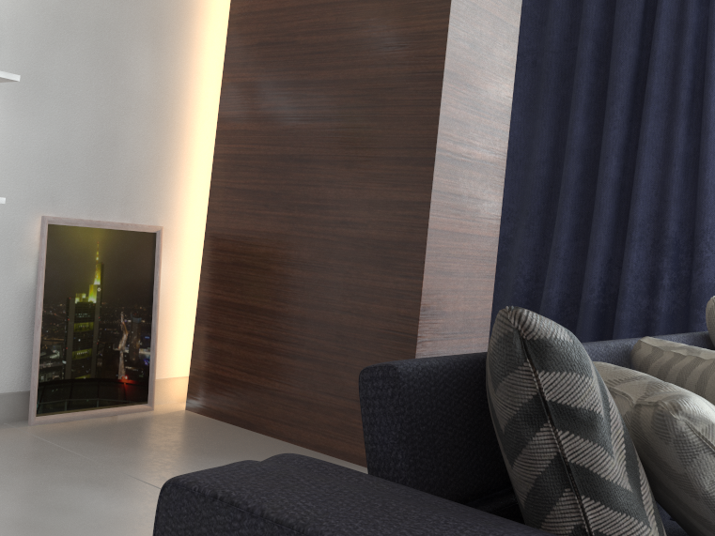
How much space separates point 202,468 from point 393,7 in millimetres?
1586

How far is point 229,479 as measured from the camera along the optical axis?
80 centimetres

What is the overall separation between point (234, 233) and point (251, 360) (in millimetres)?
483

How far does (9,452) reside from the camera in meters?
2.51

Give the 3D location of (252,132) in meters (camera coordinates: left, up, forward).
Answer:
(0.40, 0.51, 3.11)

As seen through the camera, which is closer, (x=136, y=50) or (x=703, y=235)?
(x=136, y=50)

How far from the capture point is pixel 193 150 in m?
3.32

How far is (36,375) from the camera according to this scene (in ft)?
9.30

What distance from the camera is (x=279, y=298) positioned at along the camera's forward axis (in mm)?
2991

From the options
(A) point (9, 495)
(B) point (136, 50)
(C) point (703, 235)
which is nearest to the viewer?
(A) point (9, 495)

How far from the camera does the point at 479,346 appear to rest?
2.92 m

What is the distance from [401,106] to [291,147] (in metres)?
0.49

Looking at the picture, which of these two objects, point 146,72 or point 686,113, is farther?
point 686,113

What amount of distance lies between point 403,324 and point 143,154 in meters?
1.23

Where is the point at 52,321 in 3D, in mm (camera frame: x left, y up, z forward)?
(1042, -180, 2886)

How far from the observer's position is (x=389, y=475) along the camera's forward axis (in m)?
0.89

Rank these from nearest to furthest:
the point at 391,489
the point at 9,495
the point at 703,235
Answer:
1. the point at 391,489
2. the point at 9,495
3. the point at 703,235

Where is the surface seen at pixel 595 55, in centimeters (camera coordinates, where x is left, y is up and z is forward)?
(-117, 104, 398)

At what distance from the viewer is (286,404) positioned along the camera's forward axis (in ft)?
9.68

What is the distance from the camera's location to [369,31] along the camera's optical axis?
277cm

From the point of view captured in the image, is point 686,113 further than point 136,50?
Yes

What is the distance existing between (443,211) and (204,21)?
136 centimetres

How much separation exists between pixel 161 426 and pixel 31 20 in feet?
4.77
